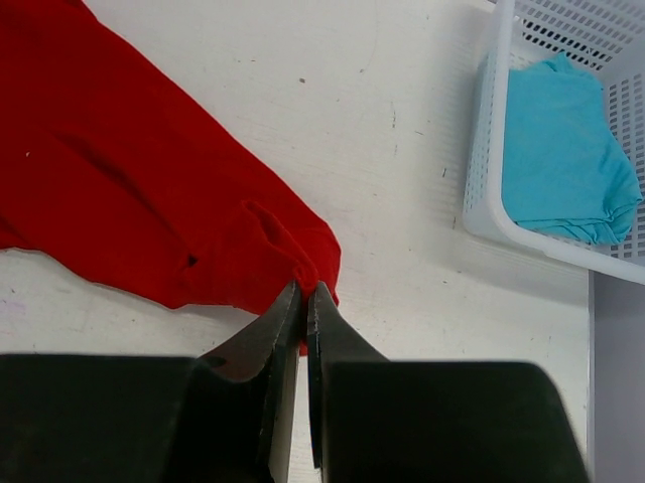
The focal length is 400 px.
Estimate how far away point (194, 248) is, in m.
0.326
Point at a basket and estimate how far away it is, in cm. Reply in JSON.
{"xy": [599, 32], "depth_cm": 49.9}
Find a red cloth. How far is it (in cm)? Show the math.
Position in the image: (124, 183)
Endpoints: (63, 263), (199, 108)
Size in pixels = sqrt((199 - 63)^2 + (263 - 108)^2) = 206 px
Actual size ≈ 17.7 cm
Depth = focal length * actual size / size in pixels = 400 * 17.7 / 206 = 34.4 cm
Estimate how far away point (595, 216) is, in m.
0.462
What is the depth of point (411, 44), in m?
0.478
